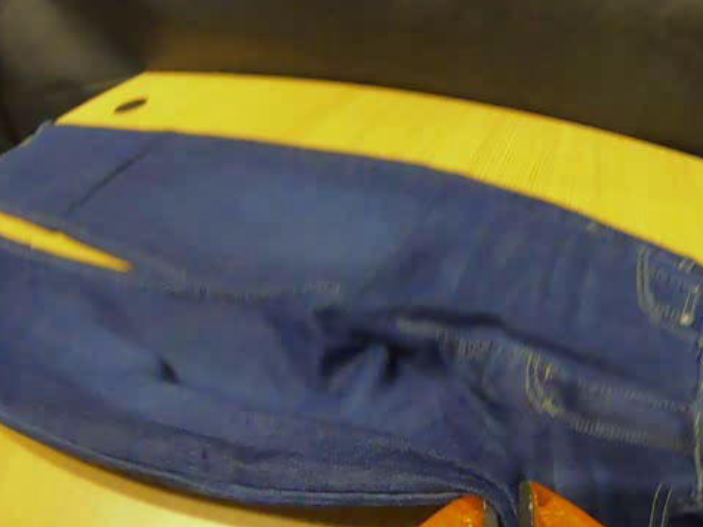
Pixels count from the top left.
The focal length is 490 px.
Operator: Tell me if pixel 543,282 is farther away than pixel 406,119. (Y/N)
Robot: N
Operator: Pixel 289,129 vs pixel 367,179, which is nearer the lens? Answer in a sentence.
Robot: The nearer one is pixel 367,179.
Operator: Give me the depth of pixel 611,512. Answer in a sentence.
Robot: It's roughly 175 millimetres from the lens.
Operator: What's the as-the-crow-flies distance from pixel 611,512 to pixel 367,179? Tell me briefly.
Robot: Looks like 344 millimetres.
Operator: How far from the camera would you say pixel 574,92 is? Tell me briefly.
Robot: About 548 millimetres.
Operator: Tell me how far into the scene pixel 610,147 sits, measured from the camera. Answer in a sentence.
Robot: The camera is 542 millimetres from pixel 610,147.
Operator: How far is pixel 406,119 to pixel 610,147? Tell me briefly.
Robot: ~270 millimetres
